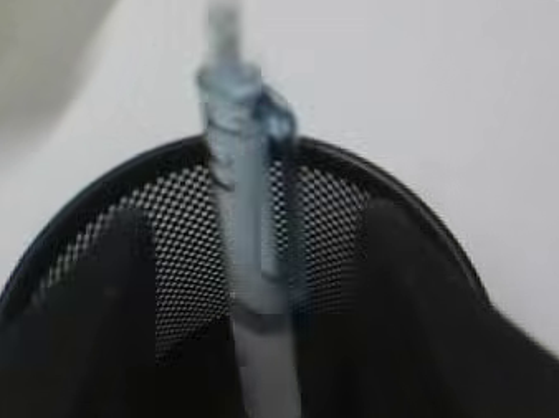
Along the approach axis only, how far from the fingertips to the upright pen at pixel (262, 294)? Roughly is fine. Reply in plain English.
Depth-wise, along the approach, the upright pen at pixel (262, 294) lies in front of the fingers by 6 mm.
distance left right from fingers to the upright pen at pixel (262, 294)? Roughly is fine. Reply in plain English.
I need to move sideways to line up with the upright pen at pixel (262, 294), and the move is 1 mm to the right.
